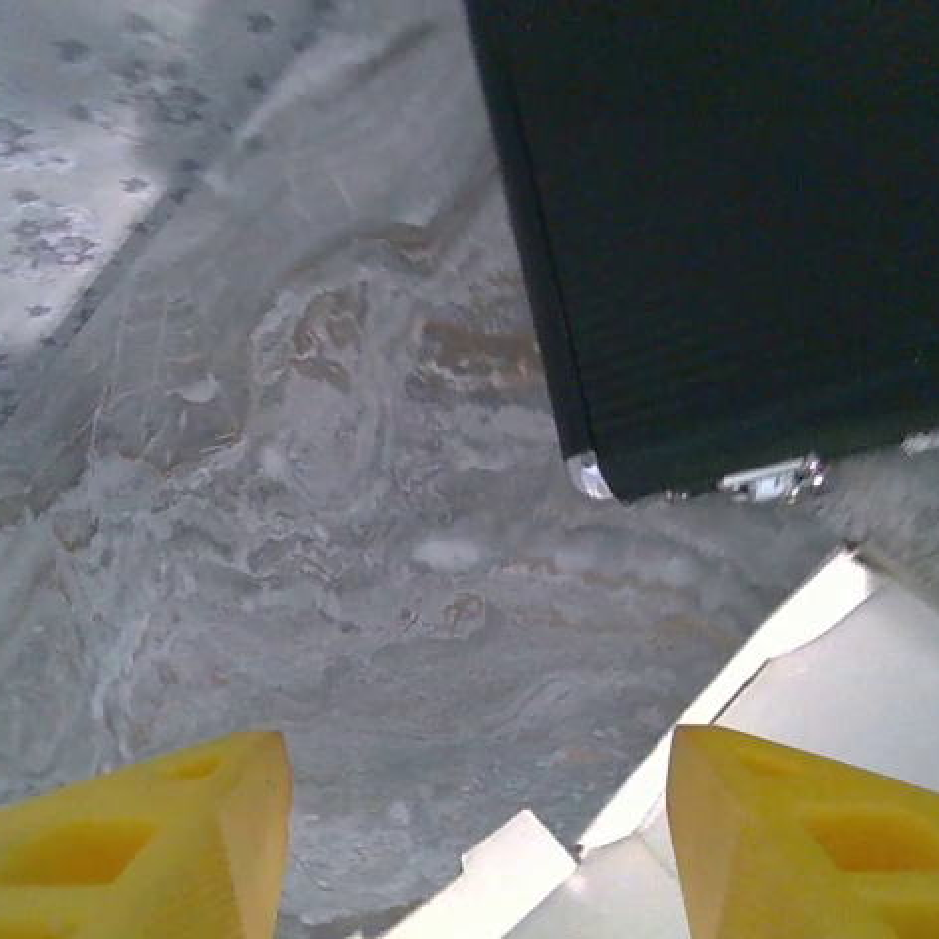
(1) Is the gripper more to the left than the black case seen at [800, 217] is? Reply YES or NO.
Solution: YES
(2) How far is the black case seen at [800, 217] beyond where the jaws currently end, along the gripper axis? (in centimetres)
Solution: 12.8 centimetres
